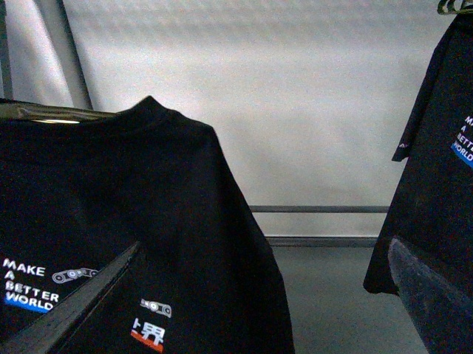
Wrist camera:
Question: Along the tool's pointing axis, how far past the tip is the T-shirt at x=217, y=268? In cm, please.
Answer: 10.2

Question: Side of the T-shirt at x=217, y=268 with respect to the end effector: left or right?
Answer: left

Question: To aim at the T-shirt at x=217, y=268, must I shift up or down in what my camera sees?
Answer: down

